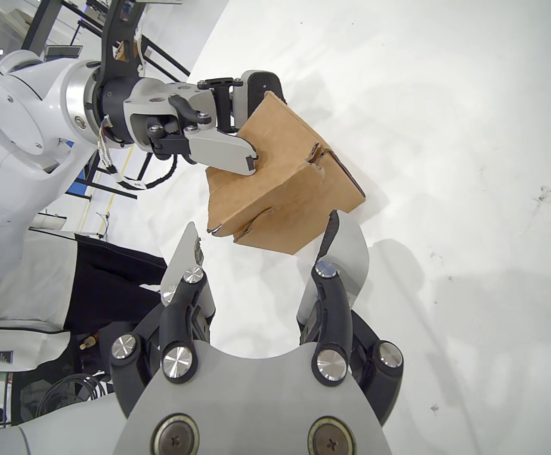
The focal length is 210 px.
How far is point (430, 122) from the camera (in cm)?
14.4
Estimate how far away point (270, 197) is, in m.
0.124
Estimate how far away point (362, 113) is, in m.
0.179
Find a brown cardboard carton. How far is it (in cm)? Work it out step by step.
Pixel: (284, 194)
Edges: (217, 236), (322, 138)
Span in pixels = sqrt((322 - 217)^2 + (236 - 138)^2) = 144 px
Physical span: about 8.9 cm
Depth = focal length * physical span / span in pixels = 210 * 8.9 / 144 = 13.0 cm
